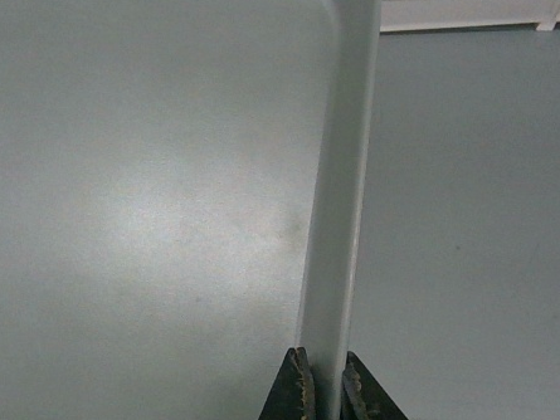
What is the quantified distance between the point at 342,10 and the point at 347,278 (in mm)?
72

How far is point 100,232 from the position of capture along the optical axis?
0.374 feet

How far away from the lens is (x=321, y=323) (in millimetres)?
99

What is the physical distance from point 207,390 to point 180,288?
0.023m

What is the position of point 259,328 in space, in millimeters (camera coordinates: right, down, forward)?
(-4, 25, 106)

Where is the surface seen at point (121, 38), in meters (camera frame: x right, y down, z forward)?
(-0.041, -0.044, 0.133)

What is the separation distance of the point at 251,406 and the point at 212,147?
60 millimetres

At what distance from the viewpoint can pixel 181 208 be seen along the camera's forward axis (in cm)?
11.6

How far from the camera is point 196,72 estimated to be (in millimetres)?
129

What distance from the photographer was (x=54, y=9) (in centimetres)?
13.8

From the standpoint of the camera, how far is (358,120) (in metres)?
0.114

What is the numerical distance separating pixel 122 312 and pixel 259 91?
0.063 m

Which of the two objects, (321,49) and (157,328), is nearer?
(157,328)

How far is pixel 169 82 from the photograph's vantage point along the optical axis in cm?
12.8

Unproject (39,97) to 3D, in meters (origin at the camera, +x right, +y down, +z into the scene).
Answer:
(-0.060, -0.028, 0.128)

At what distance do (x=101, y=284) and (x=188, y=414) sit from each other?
0.112 ft

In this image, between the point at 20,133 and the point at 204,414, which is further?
the point at 20,133

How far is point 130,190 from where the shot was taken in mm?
118

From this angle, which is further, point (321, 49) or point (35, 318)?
point (321, 49)

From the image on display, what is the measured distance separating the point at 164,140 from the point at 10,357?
0.060 m

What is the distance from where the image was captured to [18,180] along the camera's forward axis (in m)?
0.119
